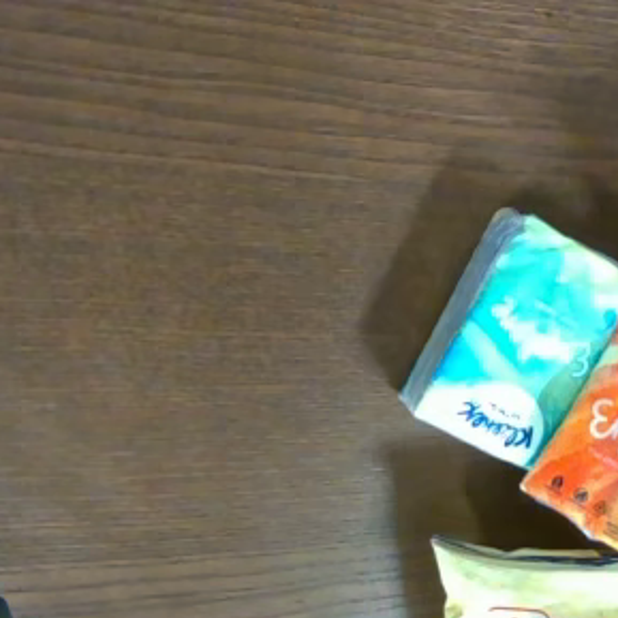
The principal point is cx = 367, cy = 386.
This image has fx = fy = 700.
Q1. Camera-frame coordinates of the teal tissue pack (x right, y down, z forward), in inches?
A1. [2.3, -1.2, 8.8]

